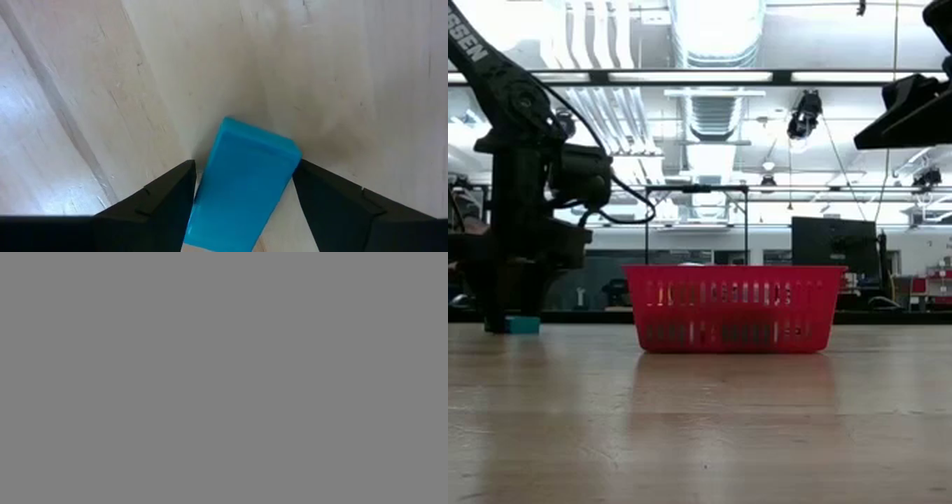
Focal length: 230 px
Prompt: Work out how far the teal block at (242, 184) is from the camera's viewpoint. Give it in centimeters. A rough figure will do.
Response: 9cm

